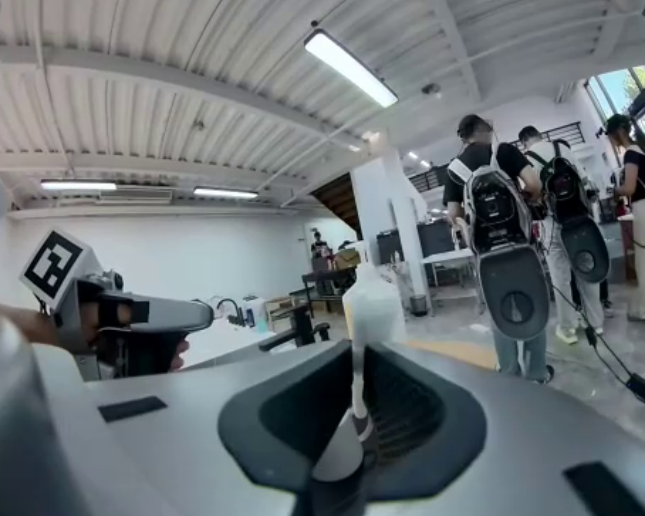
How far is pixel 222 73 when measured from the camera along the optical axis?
5.116 ft

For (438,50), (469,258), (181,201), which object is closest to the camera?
(438,50)

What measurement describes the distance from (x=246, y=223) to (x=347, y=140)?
3104mm

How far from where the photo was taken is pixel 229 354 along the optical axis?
0.800 m

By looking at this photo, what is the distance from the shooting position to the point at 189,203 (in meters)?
4.164

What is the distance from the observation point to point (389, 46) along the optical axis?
4.532 ft

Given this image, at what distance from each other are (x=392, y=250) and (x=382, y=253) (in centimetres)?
22.8

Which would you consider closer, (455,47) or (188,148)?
(455,47)

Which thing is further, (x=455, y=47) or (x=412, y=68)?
(x=412, y=68)

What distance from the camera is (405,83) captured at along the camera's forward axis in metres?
1.893

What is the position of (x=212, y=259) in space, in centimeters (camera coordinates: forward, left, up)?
(447.7, 234.9, -6.0)

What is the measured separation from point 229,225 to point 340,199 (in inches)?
102.36

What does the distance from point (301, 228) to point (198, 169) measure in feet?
10.107

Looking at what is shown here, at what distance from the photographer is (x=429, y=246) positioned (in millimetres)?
2989

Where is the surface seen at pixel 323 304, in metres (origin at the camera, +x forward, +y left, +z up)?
(4.501, -0.003, -0.982)

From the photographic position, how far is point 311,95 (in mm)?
2081

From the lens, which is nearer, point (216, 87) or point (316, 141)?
point (216, 87)

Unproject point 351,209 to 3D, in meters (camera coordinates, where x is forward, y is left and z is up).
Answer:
(4.981, -0.679, 1.153)

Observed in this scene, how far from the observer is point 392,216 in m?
4.385

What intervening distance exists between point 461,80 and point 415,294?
9.941 feet

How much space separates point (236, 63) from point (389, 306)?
7.686ft

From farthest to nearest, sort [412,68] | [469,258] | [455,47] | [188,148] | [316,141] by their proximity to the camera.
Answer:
[316,141] → [188,148] → [469,258] → [412,68] → [455,47]

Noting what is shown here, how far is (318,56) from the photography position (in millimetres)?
1239
